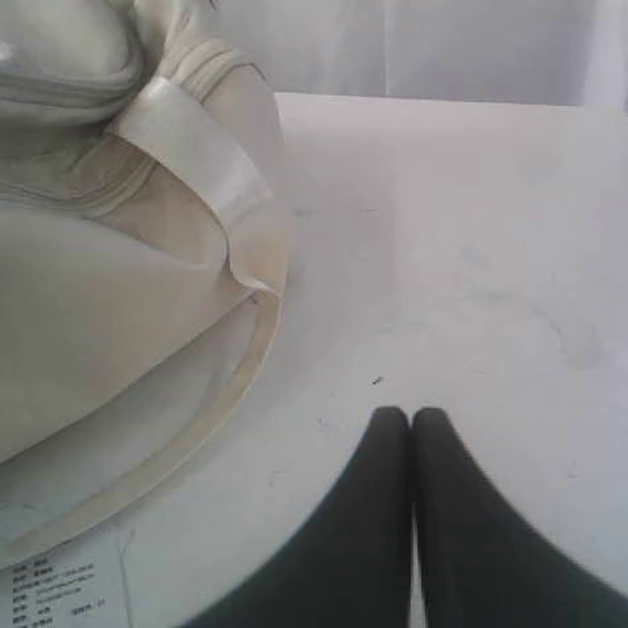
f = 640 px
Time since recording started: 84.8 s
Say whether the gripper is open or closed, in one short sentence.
The gripper is closed, or very nearly so.

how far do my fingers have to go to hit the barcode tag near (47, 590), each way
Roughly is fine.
left: 14 cm, then down: 12 cm, then forward: 10 cm

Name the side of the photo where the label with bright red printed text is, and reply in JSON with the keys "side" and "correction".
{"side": "left", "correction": "The printed text on the label is black, not bright red."}

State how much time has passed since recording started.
84.8 s

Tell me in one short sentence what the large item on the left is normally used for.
It looks like a bag, which is normally used for carrying belongings.

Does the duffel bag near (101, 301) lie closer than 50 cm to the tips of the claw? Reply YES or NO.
YES

